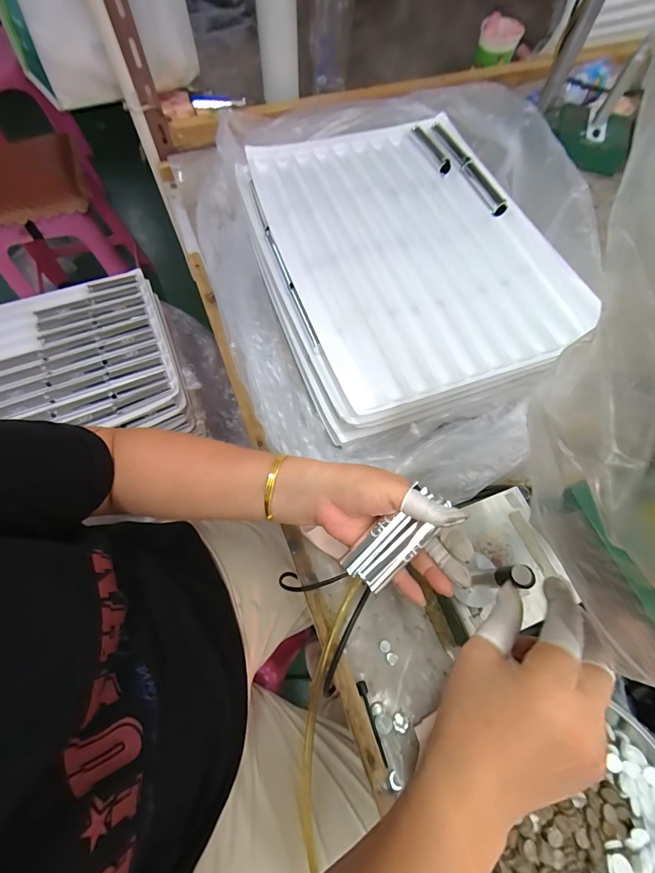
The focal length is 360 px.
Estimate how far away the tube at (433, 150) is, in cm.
51.4
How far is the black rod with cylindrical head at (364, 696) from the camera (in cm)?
34.2
